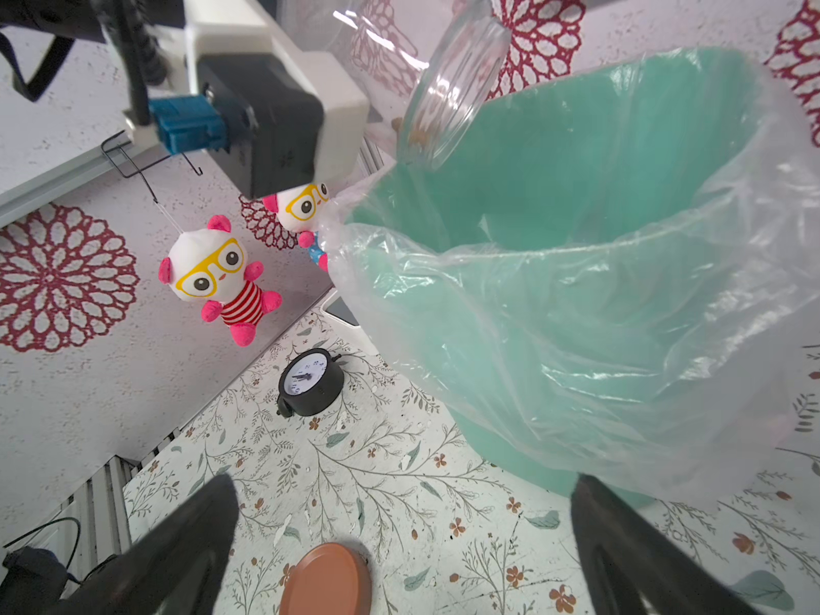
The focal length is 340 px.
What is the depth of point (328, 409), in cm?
48.7
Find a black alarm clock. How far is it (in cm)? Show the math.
Pixel: (311, 381)
Opposite edges: (278, 409), (336, 363)
Span in pixels = √((336 − 278)² + (409 − 363)²) = 74 px
Actual span ≈ 11.0 cm
Depth = focal length × actual span ÷ span in pixels = 340 × 11.0 ÷ 74 = 50.5 cm
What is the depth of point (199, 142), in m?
0.10
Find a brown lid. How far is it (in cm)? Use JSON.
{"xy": [328, 586], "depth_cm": 30.8}
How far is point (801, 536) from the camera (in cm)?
23.2
